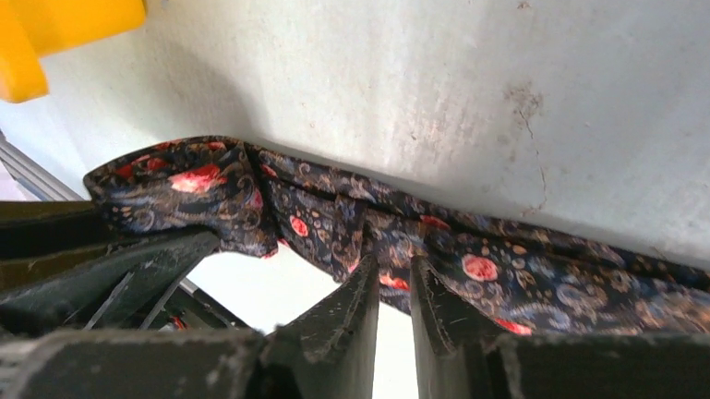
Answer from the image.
Relative to my fingers, the smooth yellow plastic bin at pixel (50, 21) is on my left.
In the gripper's forward direction, the gap from the tips to the smooth yellow plastic bin measures six centimetres.
